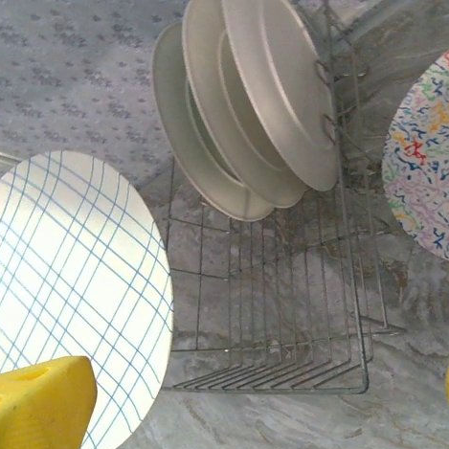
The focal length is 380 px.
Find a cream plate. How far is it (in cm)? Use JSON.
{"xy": [203, 165], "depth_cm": 40.1}
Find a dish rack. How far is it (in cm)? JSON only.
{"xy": [280, 316], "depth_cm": 50.8}
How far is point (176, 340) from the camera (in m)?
0.681
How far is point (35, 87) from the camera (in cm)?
66.3
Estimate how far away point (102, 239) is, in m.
0.292
